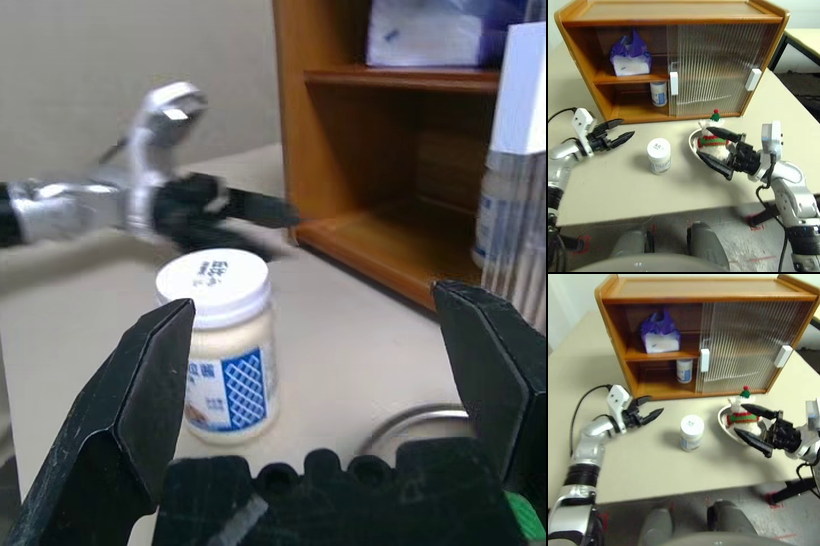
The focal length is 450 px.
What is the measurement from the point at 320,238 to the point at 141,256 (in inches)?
6.47

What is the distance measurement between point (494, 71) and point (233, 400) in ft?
0.741

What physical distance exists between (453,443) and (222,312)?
137 millimetres

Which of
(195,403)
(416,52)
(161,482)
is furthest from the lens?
(416,52)

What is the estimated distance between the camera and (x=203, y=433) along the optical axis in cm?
21.6

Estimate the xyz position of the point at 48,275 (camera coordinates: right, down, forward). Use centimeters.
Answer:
(-18.8, 0.2, 36.9)

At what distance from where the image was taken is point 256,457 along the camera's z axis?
0.206 metres

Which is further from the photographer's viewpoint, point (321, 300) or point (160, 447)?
point (321, 300)

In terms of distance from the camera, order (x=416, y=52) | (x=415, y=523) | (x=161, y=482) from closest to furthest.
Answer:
(x=415, y=523) < (x=161, y=482) < (x=416, y=52)

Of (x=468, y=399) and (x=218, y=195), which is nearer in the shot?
(x=468, y=399)

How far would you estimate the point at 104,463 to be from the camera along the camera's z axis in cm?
6.7

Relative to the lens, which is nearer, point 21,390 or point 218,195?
point 21,390

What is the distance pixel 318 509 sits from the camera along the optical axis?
0.058m

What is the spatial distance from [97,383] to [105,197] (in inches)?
12.12

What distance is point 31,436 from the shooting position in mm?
212

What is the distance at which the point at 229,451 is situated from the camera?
0.705ft

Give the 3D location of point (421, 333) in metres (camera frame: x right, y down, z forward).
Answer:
(0.098, 0.040, 0.298)

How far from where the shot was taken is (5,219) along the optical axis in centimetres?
33.3

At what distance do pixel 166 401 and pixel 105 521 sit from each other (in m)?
0.024

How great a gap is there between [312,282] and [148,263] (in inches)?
5.80

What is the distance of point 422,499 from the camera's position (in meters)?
0.058

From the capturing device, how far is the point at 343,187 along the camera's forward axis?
0.433m

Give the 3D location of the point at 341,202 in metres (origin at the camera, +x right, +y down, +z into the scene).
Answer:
(0.066, -0.069, 0.437)
